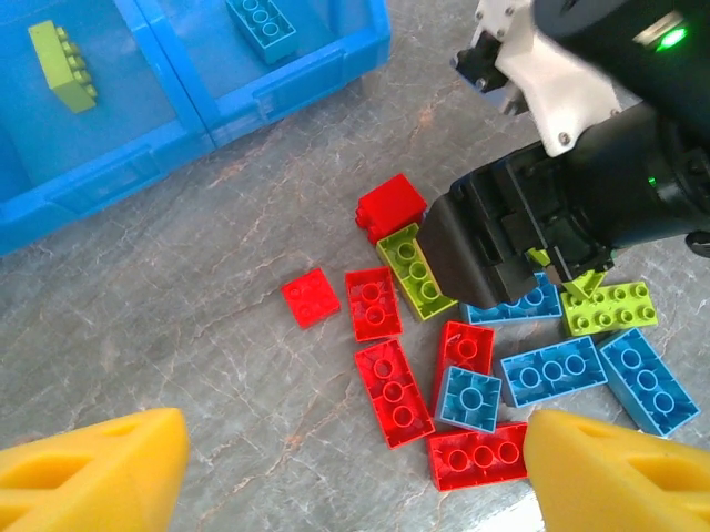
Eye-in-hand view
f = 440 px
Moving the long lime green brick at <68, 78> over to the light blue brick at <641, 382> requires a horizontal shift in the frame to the right.
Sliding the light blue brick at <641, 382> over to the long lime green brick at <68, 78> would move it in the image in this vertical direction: up.
